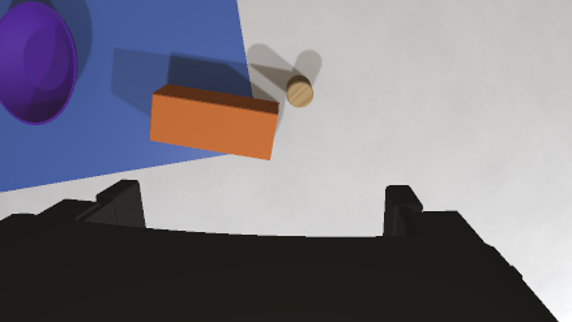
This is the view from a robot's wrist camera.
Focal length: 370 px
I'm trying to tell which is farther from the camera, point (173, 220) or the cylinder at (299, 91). The farther one is point (173, 220).
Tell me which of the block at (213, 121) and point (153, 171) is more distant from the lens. Point (153, 171), I'd say.
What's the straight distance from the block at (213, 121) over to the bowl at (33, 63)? It's about 23.0 cm.
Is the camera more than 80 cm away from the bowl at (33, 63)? No
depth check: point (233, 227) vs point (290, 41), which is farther The farther one is point (233, 227).
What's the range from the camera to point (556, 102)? The depth is 35.0 cm.
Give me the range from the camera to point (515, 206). Looks like 40.5 cm.
